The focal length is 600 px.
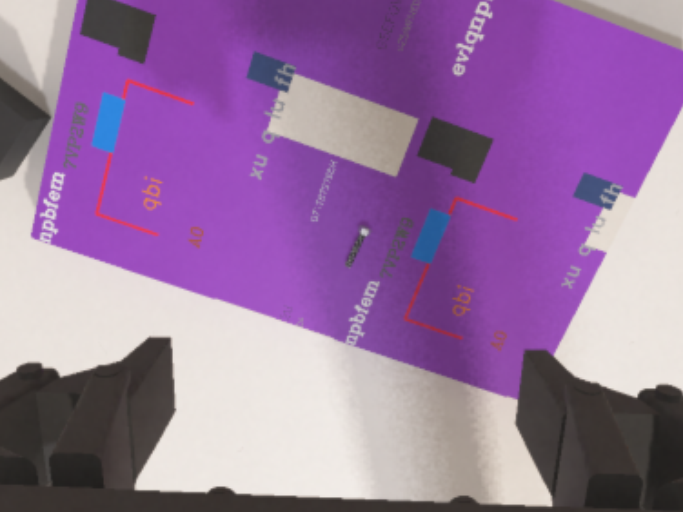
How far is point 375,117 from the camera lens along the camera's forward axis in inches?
9.20

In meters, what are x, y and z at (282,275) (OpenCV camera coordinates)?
(-0.025, 0.008, 0.254)

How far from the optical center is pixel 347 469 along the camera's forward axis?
0.298 meters

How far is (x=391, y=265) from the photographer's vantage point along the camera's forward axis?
252 millimetres

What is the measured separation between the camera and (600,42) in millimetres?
223

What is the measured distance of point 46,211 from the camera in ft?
0.816

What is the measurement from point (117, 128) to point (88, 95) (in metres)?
0.016

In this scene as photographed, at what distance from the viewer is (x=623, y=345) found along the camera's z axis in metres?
0.274

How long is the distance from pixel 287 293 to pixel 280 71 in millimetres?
91

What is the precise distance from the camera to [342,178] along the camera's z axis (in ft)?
0.792

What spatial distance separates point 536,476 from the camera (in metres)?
0.297

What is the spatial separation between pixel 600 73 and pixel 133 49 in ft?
0.585

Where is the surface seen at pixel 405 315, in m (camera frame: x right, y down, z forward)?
(0.028, 0.026, 0.259)

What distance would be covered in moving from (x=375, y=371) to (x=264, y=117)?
12.7 centimetres
